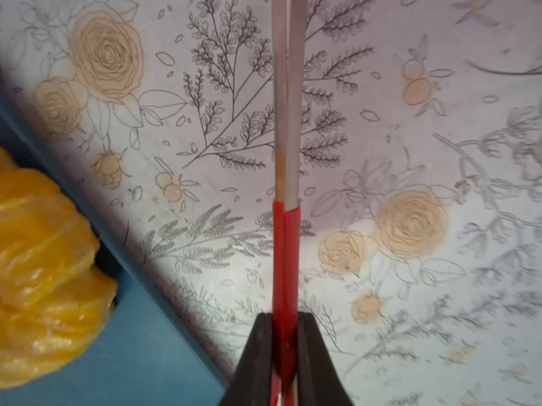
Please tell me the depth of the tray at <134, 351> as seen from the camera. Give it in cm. 16.0 cm
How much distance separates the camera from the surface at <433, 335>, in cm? 14.2 cm
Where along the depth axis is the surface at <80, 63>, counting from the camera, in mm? 121 mm
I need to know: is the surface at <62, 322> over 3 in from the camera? yes
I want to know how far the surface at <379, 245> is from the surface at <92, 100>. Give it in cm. 17.6 cm
